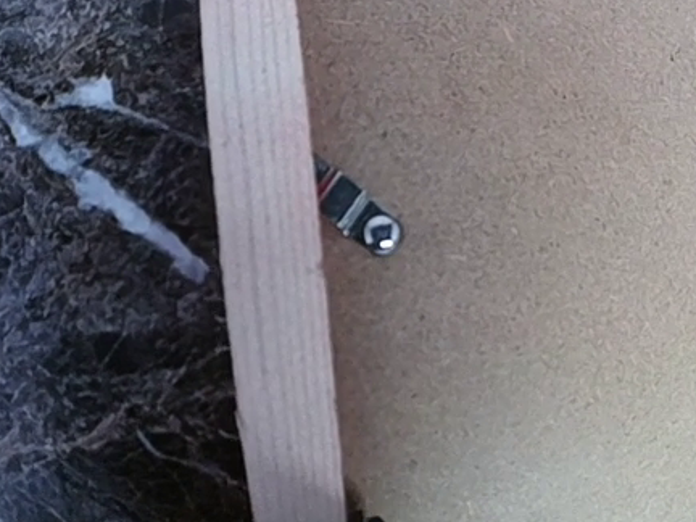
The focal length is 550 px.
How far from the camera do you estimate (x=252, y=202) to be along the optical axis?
0.268ft

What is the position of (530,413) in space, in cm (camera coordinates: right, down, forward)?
(3.7, 3.0, 10.4)

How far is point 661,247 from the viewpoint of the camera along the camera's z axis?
10.7cm

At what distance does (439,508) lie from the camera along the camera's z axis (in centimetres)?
10.3

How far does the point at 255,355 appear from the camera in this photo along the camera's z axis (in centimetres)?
8.2

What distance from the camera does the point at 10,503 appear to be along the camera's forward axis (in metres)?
0.094

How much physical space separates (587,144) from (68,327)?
0.108 m

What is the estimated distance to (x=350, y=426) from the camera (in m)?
0.099

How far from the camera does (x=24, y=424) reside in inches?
3.73

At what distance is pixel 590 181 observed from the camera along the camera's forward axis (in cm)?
10.3

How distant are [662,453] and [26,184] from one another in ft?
0.491

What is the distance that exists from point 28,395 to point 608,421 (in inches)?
4.73

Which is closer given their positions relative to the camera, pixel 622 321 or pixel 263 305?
pixel 263 305

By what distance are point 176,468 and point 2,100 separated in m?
0.081

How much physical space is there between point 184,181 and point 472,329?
60mm

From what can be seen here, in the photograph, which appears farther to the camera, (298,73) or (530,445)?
(530,445)

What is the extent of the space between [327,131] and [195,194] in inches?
1.07

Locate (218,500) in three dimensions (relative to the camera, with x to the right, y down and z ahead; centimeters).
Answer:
(-2.5, 4.9, 10.3)

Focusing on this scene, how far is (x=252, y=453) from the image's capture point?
0.082 metres

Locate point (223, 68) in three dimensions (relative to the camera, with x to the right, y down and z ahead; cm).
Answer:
(-1.9, -3.0, 8.0)
